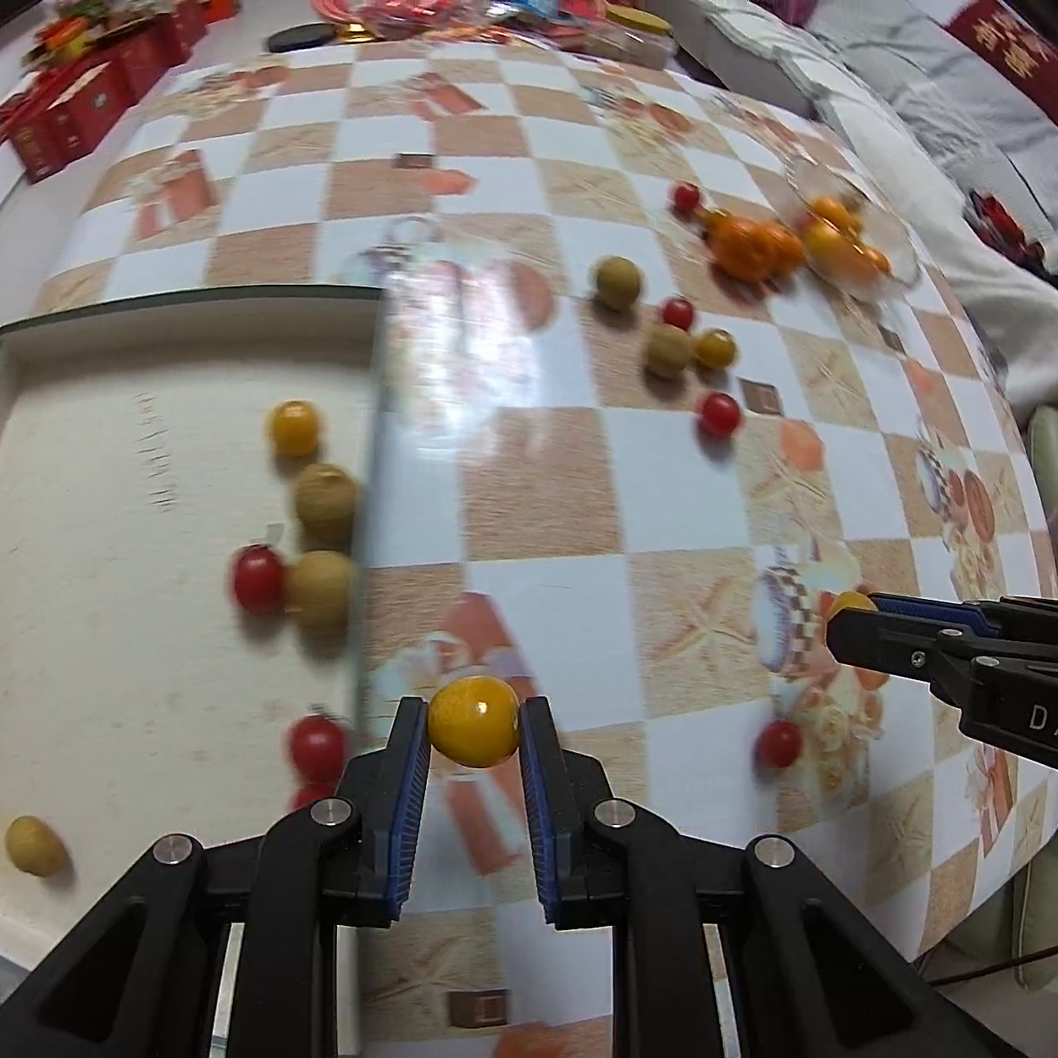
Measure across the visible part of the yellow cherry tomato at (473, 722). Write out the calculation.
Actual span: about 2.1 cm
Endpoints: (473, 675), (473, 768)
Apparent span = 768 - 675 = 93 px
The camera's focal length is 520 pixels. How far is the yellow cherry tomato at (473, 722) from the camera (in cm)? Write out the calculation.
Depth = focal length * actual span / apparent span = 520 * 2.1 / 93 = 11.7 cm
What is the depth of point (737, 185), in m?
0.275
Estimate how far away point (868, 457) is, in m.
0.229
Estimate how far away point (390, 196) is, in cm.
23.6
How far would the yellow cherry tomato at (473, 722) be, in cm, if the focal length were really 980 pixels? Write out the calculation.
Depth = focal length * actual span / apparent span = 980 * 2.1 / 93 = 22.1 cm
